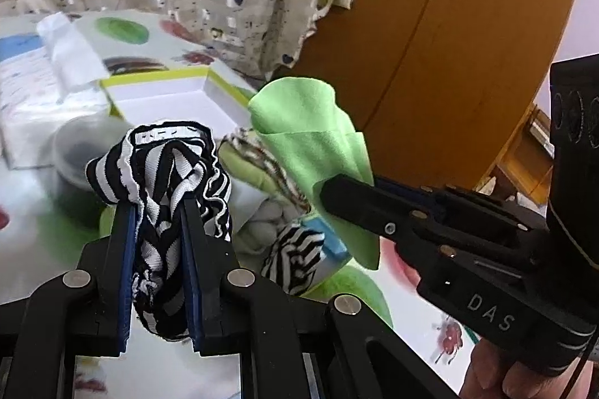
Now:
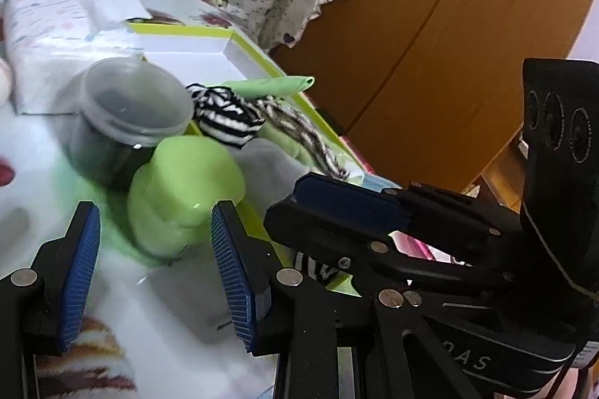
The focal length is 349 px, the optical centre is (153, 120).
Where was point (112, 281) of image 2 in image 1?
hidden
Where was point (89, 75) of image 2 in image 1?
[59, 135]
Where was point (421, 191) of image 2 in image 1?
moved
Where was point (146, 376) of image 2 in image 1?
[115, 381]
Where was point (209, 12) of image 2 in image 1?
[192, 51]
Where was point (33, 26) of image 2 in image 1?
[13, 95]
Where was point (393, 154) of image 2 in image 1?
[404, 158]
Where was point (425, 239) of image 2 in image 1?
moved
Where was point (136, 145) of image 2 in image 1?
hidden
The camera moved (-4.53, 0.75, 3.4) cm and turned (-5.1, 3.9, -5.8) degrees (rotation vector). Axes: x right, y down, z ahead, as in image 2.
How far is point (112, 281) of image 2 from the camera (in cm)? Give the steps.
In image 1: hidden, so can't triangulate
Estimated depth: about 17.7 cm
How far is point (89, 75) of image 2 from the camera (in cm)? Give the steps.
In image 1: (59, 135)
Lens distortion: small
Corrected for the turn = (59, 135) rotated by (5.1, -3.9, 5.8) degrees = (33, 93)
Parallax in x = 33 - 89 = -56 px
Pixels from centre = 33 - 153 = -120 px
Depth = (focal length * move right - pixels from centre * move ahead) / parallax = (349 * (-4.53) - (-120) * 3.4) / (-56) = (-1580.97 - (-408)) / (-56) = -1172.97 / (-56) = 20.9 cm
